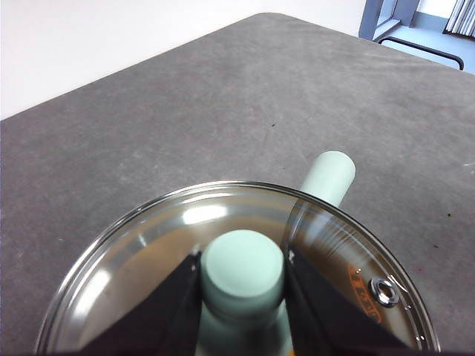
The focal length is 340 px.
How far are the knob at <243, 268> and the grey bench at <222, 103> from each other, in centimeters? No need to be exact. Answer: I'd say 43 cm.
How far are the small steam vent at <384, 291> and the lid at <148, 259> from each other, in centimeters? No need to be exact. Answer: I'd say 11 cm.
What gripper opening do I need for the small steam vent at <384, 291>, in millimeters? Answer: 10 mm wide.
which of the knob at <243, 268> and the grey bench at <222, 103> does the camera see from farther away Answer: The grey bench is further.
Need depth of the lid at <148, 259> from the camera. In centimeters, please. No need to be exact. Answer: It's 17 cm away.
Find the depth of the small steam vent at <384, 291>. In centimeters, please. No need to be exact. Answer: Somewhere near 16 cm.
